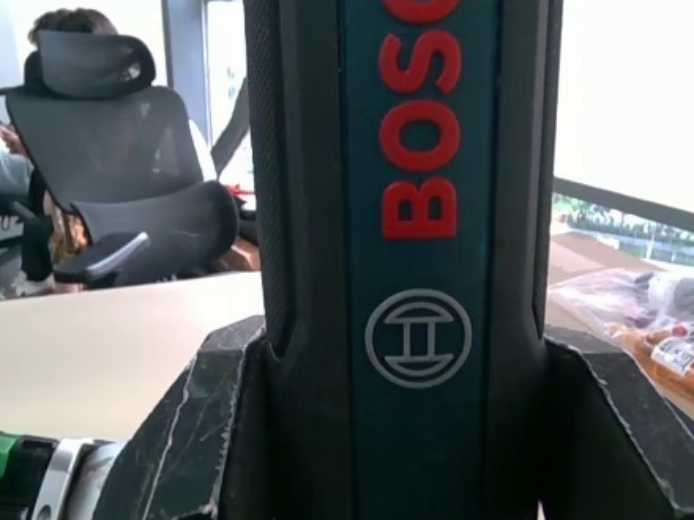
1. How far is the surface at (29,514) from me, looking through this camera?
232 millimetres
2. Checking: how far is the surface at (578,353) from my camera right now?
74 millimetres
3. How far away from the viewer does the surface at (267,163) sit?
67 millimetres
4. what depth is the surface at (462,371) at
68 millimetres
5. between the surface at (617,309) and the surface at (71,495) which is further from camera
the surface at (617,309)
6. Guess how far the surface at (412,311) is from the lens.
66 millimetres
